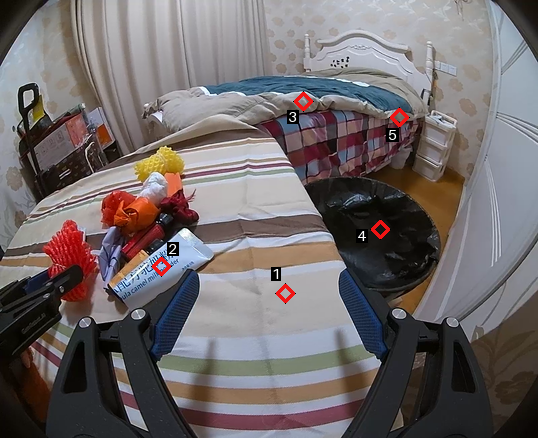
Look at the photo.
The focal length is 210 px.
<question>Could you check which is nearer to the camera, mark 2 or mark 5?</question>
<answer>Mark 2.</answer>
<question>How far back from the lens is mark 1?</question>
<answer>153 mm.</answer>
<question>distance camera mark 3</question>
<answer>586 mm.</answer>
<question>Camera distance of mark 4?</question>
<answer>396 mm.</answer>
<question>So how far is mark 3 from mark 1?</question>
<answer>617 mm.</answer>
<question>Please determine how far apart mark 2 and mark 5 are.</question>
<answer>1363 mm.</answer>
